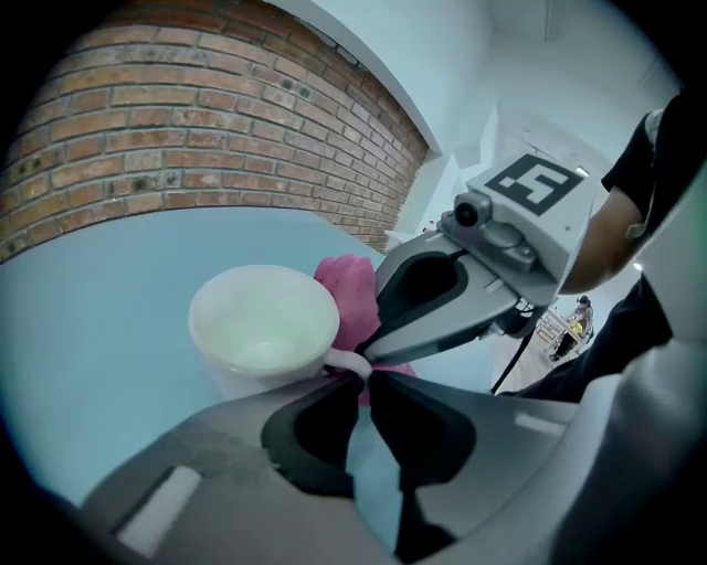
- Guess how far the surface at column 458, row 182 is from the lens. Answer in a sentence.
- The surface at column 458, row 182 is at a depth of 131.4 centimeters.
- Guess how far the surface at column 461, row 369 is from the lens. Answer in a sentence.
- The surface at column 461, row 369 is at a depth of 22.2 centimeters.
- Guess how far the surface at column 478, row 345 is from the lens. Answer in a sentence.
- The surface at column 478, row 345 is at a depth of 28.9 centimeters.
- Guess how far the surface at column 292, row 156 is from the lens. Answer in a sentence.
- The surface at column 292, row 156 is at a depth of 48.3 centimeters.
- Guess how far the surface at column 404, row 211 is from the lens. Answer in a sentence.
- The surface at column 404, row 211 is at a depth of 124.0 centimeters.
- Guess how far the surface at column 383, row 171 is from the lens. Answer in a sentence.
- The surface at column 383, row 171 is at a depth of 85.2 centimeters.
